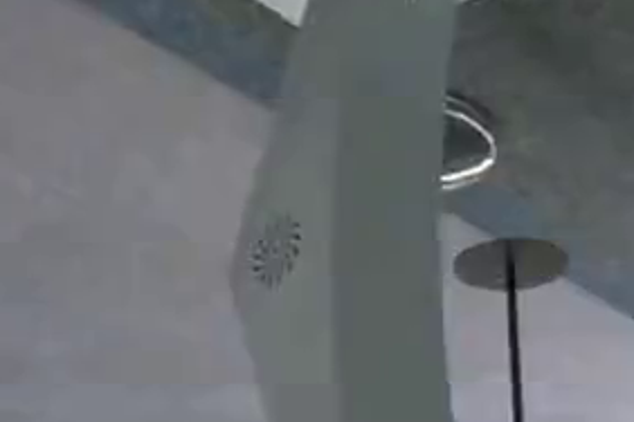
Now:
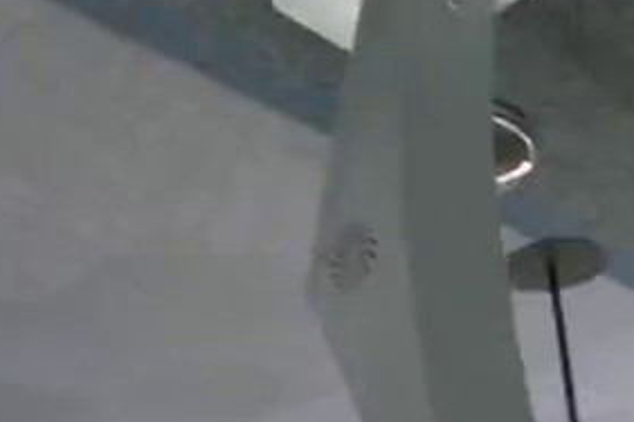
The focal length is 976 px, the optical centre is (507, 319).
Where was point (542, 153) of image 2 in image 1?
[504, 150]
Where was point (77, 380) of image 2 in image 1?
[14, 341]
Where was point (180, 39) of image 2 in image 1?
[124, 1]
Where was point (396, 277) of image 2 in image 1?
[318, 280]
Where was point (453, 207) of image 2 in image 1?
[388, 209]
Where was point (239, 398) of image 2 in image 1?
[184, 372]
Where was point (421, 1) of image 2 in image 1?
out of view
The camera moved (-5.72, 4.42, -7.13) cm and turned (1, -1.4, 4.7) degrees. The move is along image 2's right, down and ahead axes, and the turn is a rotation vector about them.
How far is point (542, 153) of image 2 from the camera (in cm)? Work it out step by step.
In image 1: (504, 150)
Lens distortion: small
Corrected for the turn = (504, 150) rotated by (-1, 1.4, -4.7) degrees = (515, 167)
Shift in x = 515 − 542 = -27 px
Pixels from centre = 515 − 507 = 8 px
Depth = (focal length × move right − pixels from centre × move ahead) ÷ shift = (976 × (-5.72) − 8 × (-7.13)) ÷ (-27) = (-5582.72 − (-57.04)) ÷ (-27) = -5525.68 ÷ (-27) = 204.7 cm
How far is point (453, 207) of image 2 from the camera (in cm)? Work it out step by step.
In image 1: (388, 209)
Lens distortion: small
Corrected for the turn = (388, 209) rotated by (-1, 1.4, -4.7) degrees = (404, 236)
Shift in x = 404 − 453 = -49 px
Pixels from centre = 404 − 507 = -103 px
Depth = (focal length × move right − pixels from centre × move ahead) ÷ shift = (976 × (-5.72) − (-103) × (-7.13)) ÷ (-49) = (-5582.72 − 734.39) ÷ (-49) = -6317.11 ÷ (-49) = 128.9 cm
